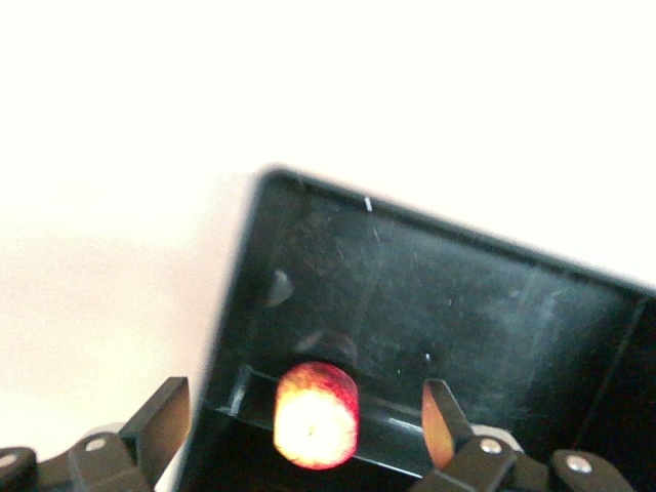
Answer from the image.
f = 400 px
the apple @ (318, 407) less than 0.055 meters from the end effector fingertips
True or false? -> False
